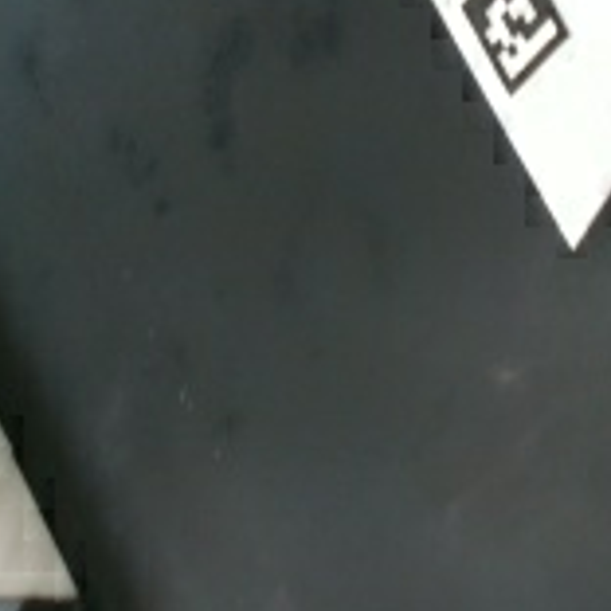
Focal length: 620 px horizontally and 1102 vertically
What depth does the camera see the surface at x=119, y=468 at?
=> Approximately 21 cm
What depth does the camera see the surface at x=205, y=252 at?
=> Approximately 19 cm
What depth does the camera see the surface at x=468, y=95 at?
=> Approximately 18 cm
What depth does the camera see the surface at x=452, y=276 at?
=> Approximately 19 cm
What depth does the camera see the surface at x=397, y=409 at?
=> Approximately 20 cm
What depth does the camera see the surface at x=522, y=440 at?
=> Approximately 20 cm
